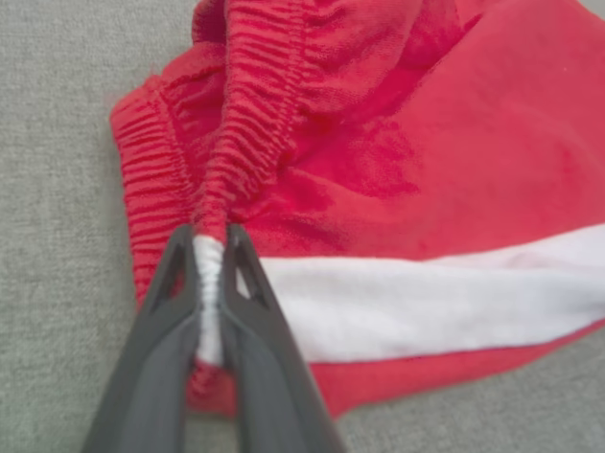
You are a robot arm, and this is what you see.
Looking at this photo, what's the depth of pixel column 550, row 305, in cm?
14.7 centimetres, roughly.
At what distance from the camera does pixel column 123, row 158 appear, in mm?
Roughly 123 millimetres.
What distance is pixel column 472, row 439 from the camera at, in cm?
Approximately 12.9 centimetres.
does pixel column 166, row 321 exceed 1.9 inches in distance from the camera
Yes.
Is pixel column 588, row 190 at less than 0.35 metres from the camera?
Yes.
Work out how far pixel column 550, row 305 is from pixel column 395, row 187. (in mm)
Just about 55 millimetres.
